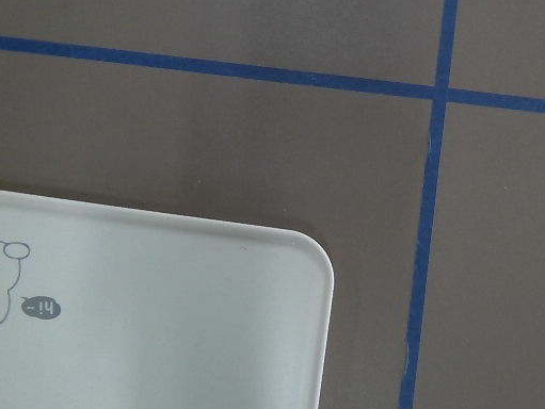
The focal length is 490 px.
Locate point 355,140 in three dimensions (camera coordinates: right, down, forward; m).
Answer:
(0.060, -0.047, 0.357)

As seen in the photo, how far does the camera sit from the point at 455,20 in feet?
1.17

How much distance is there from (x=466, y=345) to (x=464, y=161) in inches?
5.21

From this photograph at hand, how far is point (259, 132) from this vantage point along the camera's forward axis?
359 mm

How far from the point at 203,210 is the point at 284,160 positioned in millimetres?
69

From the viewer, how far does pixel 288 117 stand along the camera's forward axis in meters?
0.36

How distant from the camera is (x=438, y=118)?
35.6cm

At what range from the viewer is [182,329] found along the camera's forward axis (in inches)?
13.92

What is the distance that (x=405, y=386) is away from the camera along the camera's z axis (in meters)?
0.35

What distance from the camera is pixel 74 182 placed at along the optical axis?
0.36 meters

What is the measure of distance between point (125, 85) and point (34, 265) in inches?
5.78

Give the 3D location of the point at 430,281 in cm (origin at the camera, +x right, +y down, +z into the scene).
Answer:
(11.3, 5.6, 35.3)

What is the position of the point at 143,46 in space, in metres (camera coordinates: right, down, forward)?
(-0.095, -0.117, 0.362)

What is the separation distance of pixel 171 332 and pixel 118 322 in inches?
1.52

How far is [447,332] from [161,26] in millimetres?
305

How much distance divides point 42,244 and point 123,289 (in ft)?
0.22

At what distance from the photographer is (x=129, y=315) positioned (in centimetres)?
35.5

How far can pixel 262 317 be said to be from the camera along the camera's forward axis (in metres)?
0.35
